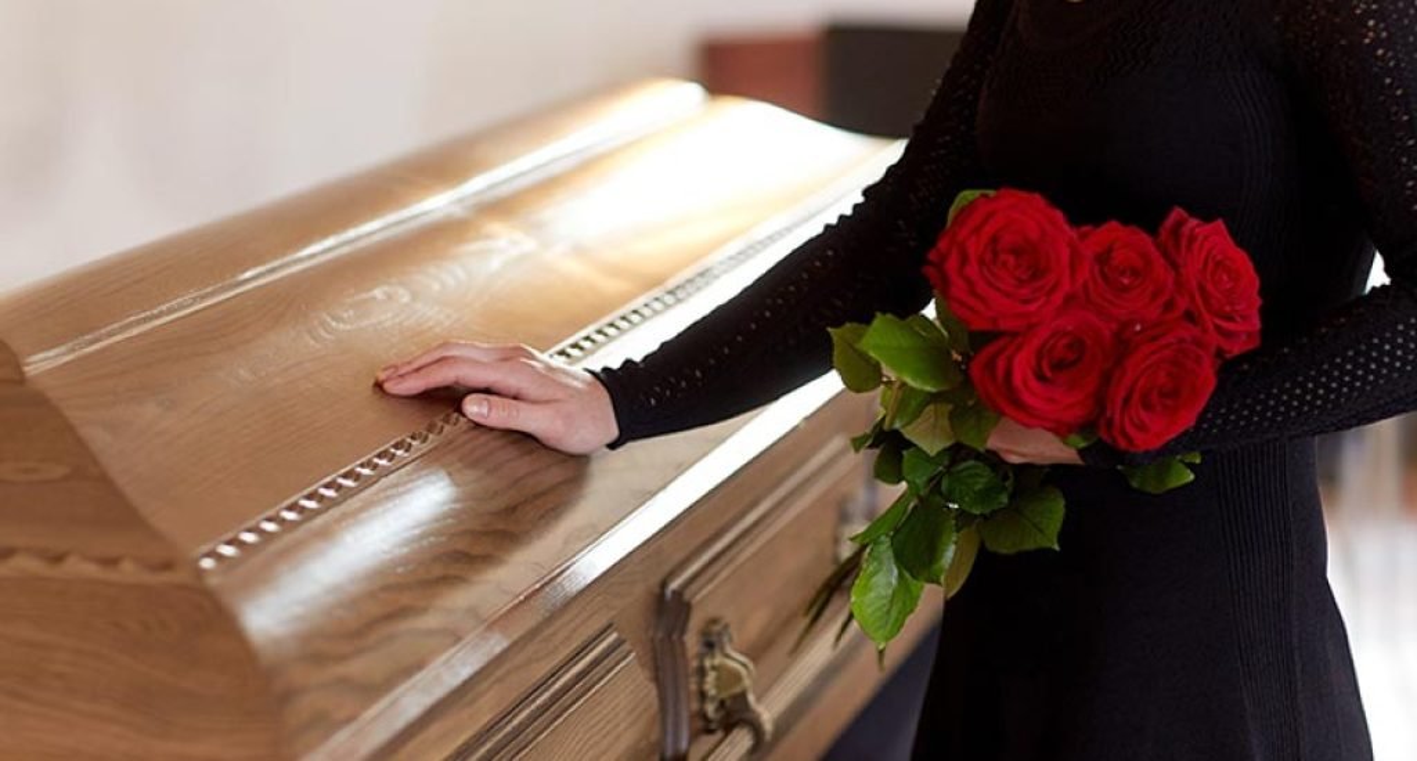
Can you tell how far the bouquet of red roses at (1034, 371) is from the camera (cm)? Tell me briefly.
The camera is 185 cm from the bouquet of red roses at (1034, 371).
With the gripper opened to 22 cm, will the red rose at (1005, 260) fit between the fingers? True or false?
True
